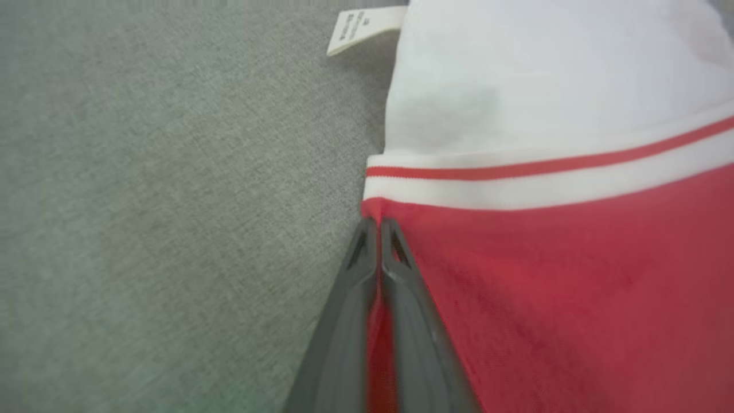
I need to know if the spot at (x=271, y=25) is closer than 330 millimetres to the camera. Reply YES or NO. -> YES
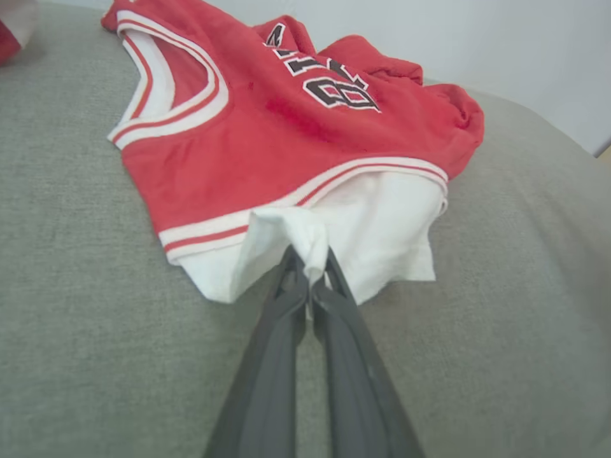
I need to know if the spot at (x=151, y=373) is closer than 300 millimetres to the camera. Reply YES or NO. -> YES
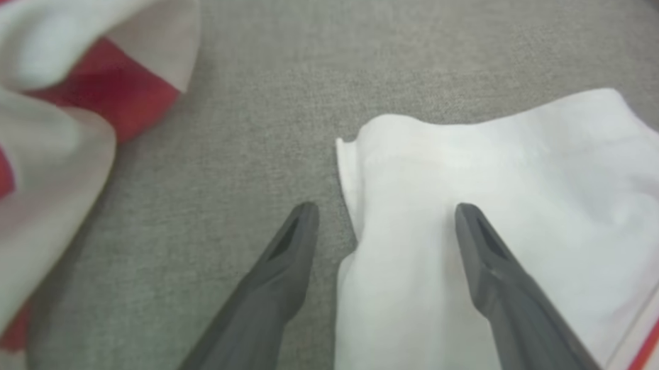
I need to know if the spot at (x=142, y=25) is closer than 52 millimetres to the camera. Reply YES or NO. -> NO
